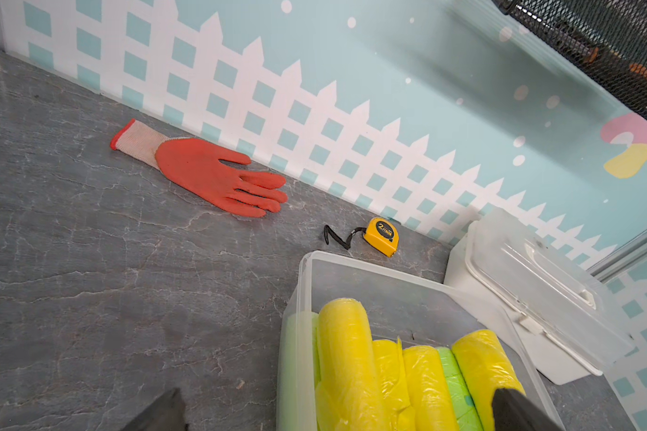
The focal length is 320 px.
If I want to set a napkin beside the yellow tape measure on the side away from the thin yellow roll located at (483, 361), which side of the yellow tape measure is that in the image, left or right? left
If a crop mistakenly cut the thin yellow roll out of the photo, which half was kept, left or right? left
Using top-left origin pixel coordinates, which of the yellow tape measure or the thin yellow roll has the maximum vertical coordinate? the thin yellow roll
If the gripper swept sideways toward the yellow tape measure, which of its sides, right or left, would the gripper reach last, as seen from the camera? right
